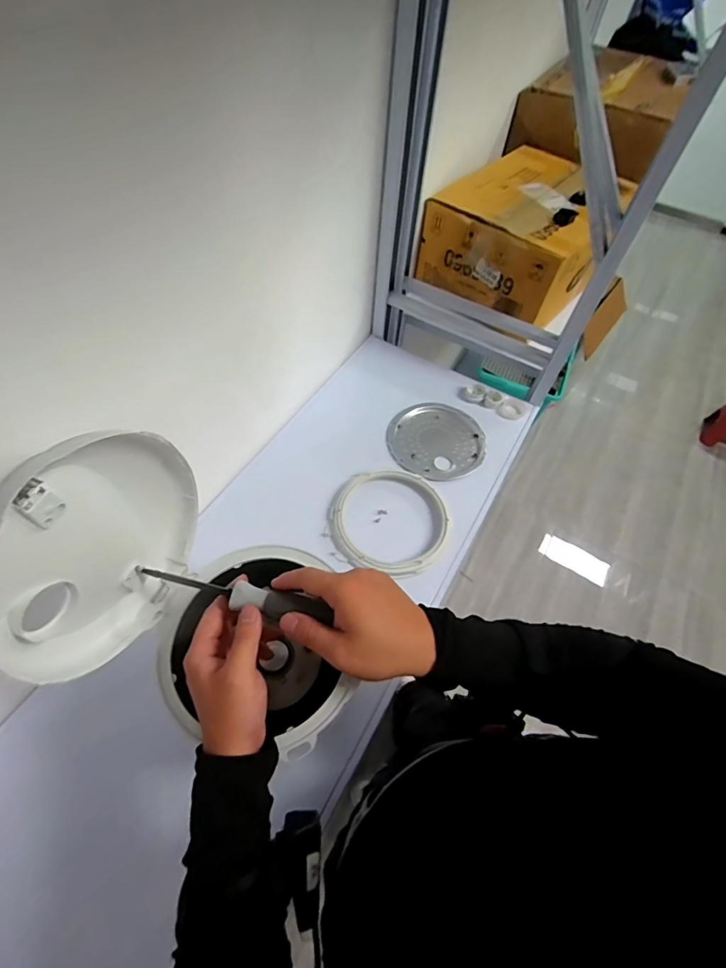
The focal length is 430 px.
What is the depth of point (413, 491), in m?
0.70
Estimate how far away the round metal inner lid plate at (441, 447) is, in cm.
82.1
